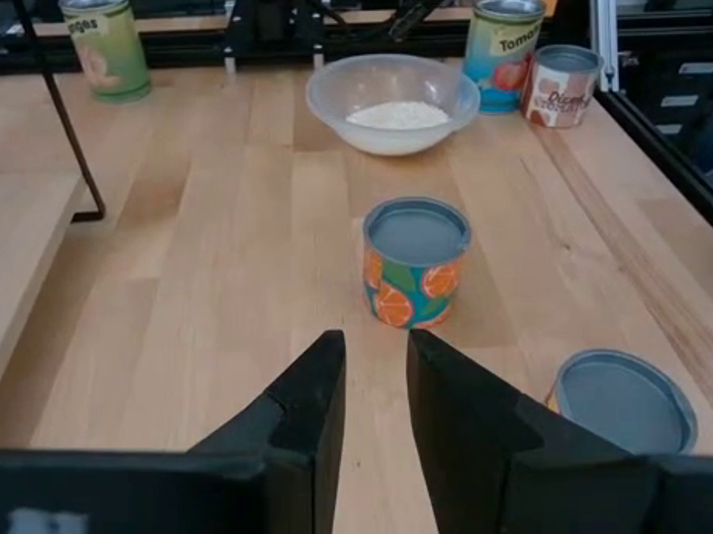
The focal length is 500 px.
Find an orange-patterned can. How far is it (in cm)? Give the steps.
Position in the image: (415, 264)
Opposite edges: (363, 263), (459, 263)
Size in pixels = 459 - 363 = 96 px
True size ~ 5.6 cm
Depth = focal length * true size / size in pixels = 500 * 5.6 / 96 = 29.2 cm
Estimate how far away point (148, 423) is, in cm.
27.5
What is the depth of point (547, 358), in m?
0.300
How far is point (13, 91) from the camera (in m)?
0.576
